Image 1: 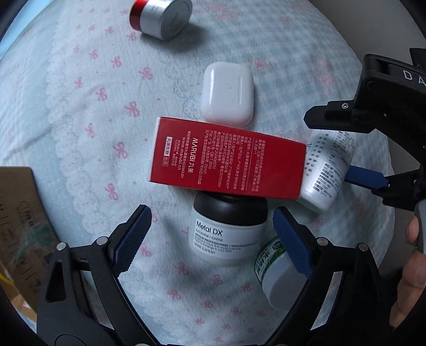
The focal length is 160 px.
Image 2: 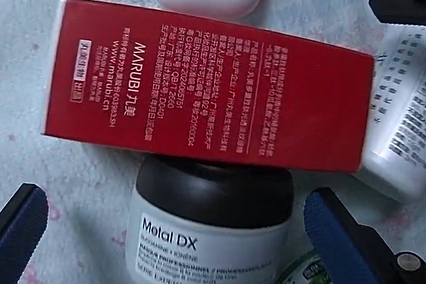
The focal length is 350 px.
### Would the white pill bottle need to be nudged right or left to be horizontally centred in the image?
left

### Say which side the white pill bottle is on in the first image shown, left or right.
right

